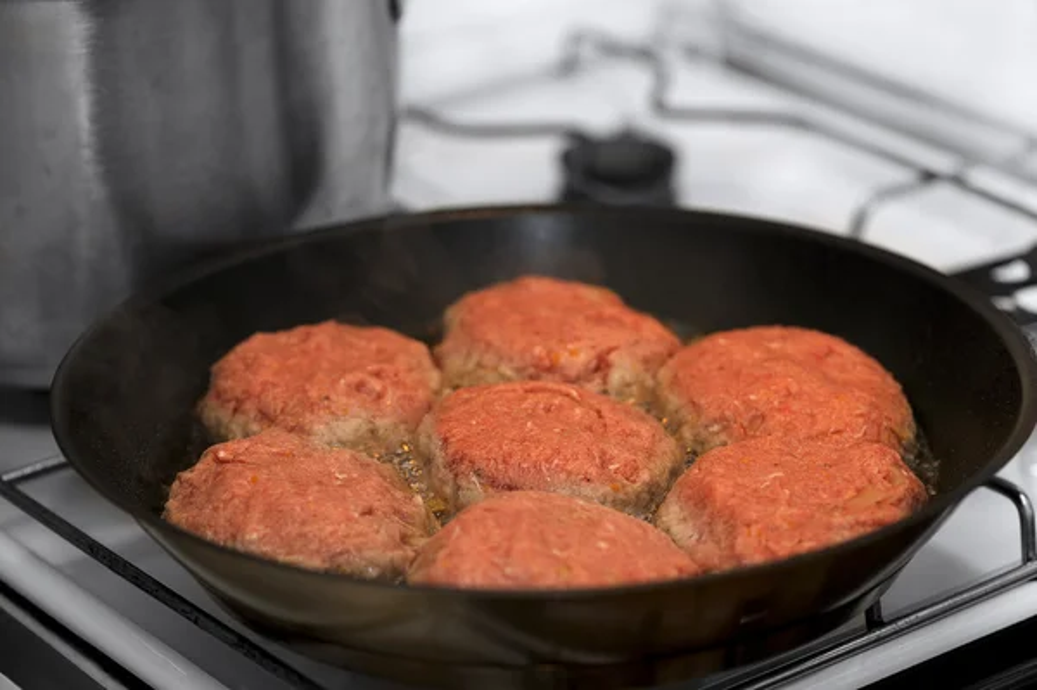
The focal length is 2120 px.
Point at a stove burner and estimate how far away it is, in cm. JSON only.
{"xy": [619, 170], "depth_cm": 100.2}
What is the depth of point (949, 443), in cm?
75.2
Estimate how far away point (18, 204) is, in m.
0.787
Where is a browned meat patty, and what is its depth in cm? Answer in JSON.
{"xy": [547, 547], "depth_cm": 64.6}
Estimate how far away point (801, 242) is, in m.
0.829
